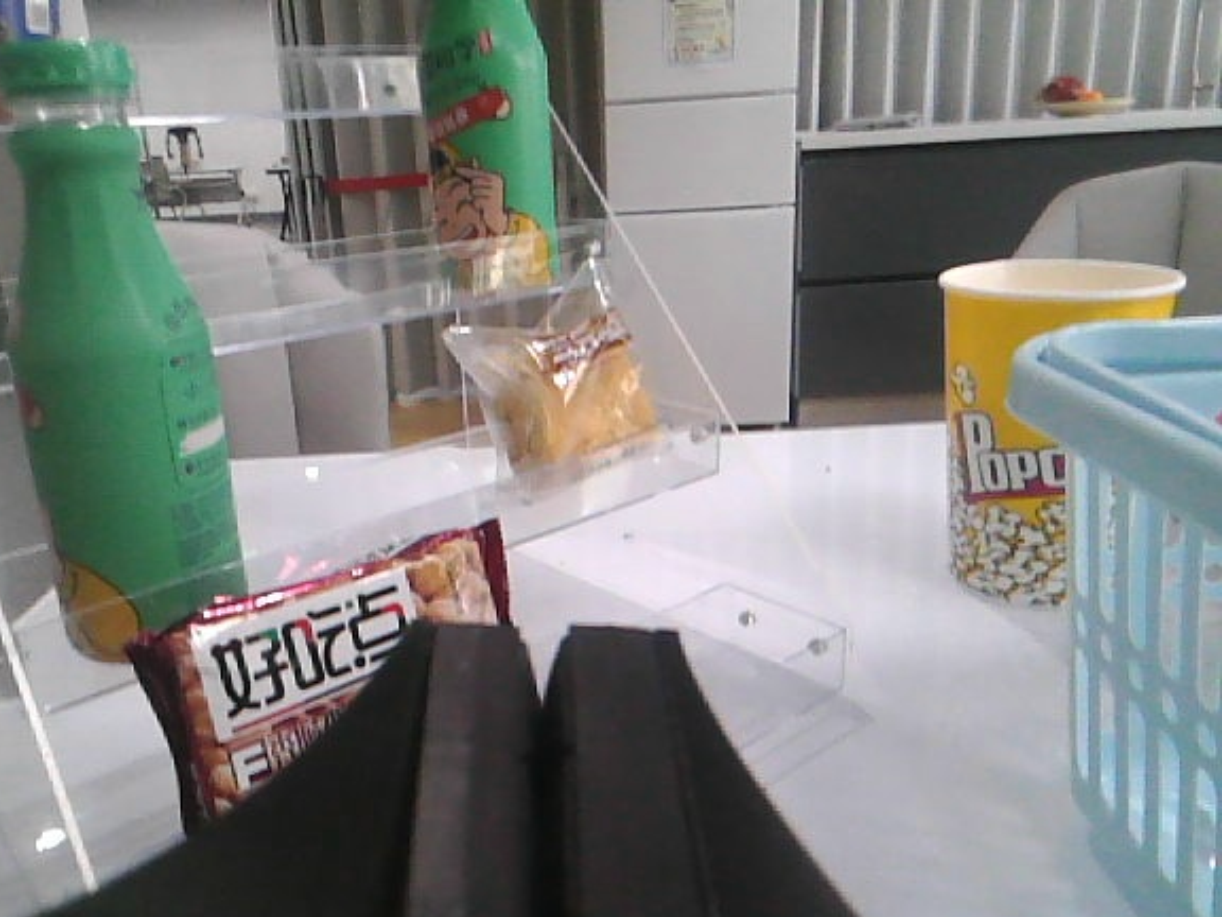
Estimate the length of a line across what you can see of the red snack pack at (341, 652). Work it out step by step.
Real size ≈ 13.6 cm
Endpoints: (165, 733), (507, 577)
Size in the image = √((507 - 165)² + (733 - 577)²) = 376 px
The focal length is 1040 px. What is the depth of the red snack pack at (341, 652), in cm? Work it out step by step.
Depth = focal length · real size / size in the image = 1040 · 13.6 / 376 = 37.6 cm
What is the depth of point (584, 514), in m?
0.487
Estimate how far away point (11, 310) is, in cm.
36.4
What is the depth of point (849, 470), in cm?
82.3
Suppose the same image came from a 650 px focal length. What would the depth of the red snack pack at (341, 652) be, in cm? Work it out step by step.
Depth = focal length · real size / size in the image = 650 · 13.6 / 376 = 23.5 cm
